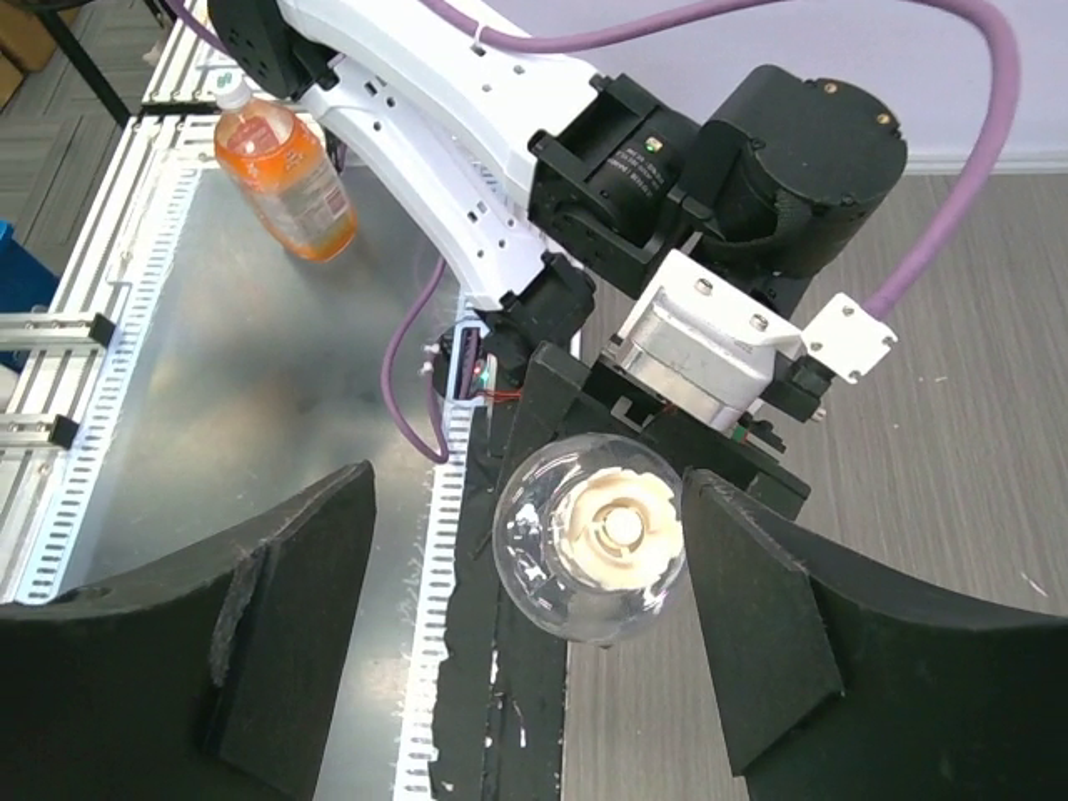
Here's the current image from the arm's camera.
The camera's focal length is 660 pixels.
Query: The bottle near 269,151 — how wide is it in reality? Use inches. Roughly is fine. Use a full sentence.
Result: Measured across, the bottle near 269,151 comes to 3 inches.
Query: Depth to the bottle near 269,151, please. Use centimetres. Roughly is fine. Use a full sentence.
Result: From the viewpoint of this photo, the bottle near 269,151 is 58 centimetres away.
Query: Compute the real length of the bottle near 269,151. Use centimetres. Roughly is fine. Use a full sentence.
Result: Along its longest axis, the bottle near 269,151 measures 20 centimetres.
